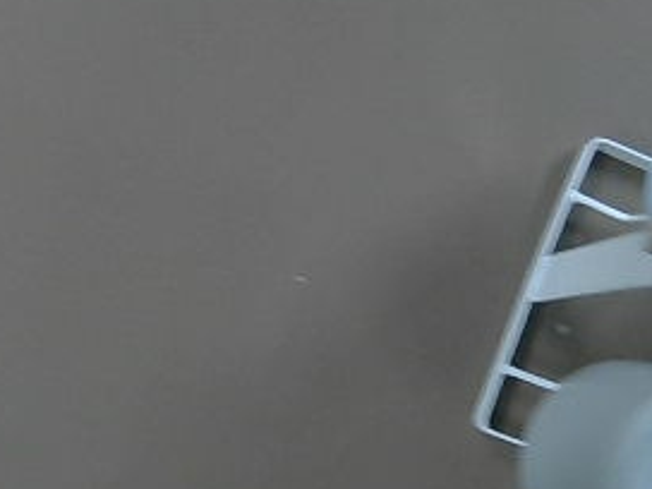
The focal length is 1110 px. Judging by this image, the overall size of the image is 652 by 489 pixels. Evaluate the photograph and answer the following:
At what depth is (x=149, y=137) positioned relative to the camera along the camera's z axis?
1.547 ft

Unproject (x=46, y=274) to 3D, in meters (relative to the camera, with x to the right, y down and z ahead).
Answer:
(-0.116, 0.012, 0.461)

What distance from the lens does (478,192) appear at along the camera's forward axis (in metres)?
0.481

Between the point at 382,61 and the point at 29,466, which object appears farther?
the point at 382,61

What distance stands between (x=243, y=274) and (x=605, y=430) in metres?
0.192

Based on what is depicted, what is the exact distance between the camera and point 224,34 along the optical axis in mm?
479

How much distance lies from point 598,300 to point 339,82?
0.145 metres

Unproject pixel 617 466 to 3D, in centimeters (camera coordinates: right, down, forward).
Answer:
(8.1, 6.2, 30.8)

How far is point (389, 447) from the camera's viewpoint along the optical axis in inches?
18.33

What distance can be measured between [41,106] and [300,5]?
118 mm

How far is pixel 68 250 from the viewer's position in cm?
46.3

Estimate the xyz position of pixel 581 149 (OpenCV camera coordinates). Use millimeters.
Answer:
(110, -41, 486)

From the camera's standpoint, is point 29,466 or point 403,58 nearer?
point 29,466

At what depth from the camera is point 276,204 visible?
0.473m

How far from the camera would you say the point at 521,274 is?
478 mm

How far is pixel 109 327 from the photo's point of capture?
1.511 feet

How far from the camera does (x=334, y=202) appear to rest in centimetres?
47.5

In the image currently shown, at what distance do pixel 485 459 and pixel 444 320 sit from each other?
61 millimetres

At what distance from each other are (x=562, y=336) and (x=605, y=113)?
9.9cm

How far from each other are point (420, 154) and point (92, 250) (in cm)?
14.5
